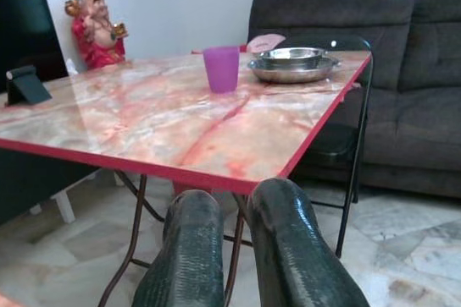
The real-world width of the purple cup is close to 65 millimeters.
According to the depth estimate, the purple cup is 673 millimeters from the camera.
